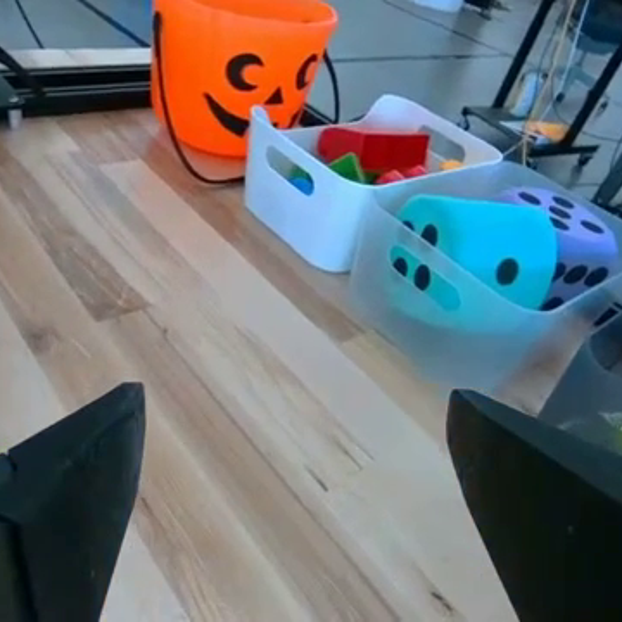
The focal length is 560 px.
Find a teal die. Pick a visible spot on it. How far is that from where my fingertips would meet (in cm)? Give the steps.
Where the fingertips would meet: at (301, 408), depth ≈ 10.9 cm
Teal die: at (496, 235), depth ≈ 33.9 cm
Ahead = object depth - fingertip depth = 33.9 - 10.9 = 23.0 cm
Right of the fingertips ≈ 14.1 cm
Down from the fingertips ≈ -6.5 cm
Total distance = √(ahead² + right² + down²) = √(23.0² + 14.1² + (-6.5)²) = 27.7 cm
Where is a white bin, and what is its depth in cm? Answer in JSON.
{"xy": [311, 218], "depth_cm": 42.1}
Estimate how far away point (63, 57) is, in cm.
65.7
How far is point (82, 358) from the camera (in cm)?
32.3
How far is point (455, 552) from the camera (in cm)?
27.6
